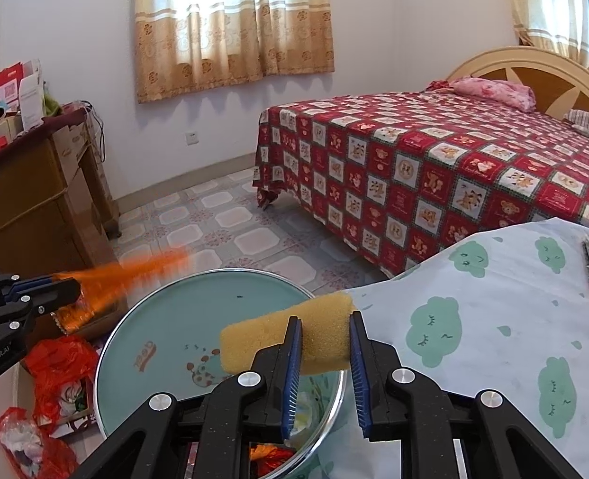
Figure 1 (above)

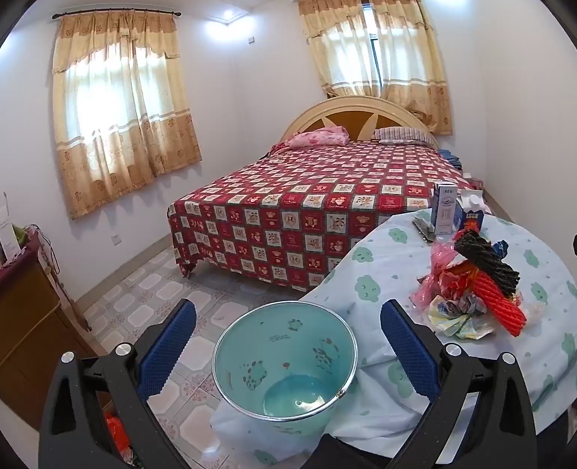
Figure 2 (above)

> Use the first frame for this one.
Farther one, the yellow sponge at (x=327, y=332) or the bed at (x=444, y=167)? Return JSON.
{"value": "bed"}
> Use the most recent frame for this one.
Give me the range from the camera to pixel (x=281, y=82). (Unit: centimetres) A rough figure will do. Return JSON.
{"value_cm": 252}
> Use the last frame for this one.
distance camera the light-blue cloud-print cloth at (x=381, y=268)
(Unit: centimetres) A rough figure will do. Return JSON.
{"value_cm": 42}
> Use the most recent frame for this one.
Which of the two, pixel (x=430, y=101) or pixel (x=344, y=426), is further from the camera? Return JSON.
{"value": "pixel (x=430, y=101)"}
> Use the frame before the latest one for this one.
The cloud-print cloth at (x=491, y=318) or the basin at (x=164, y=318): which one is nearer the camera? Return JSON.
{"value": "cloud-print cloth"}
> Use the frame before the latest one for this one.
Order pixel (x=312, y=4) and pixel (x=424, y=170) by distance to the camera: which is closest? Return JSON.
{"value": "pixel (x=424, y=170)"}
